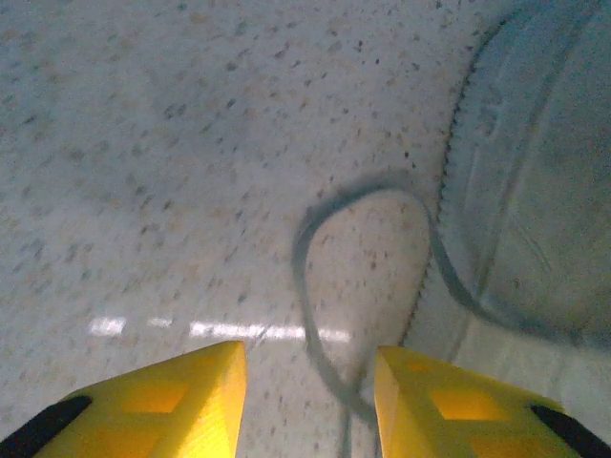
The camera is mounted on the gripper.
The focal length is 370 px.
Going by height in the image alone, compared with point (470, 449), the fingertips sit higher.
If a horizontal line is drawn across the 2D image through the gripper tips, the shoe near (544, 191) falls above it.
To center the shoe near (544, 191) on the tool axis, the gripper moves 6.5 cm right and 3.6 cm up.
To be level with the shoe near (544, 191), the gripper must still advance 3.0 cm.
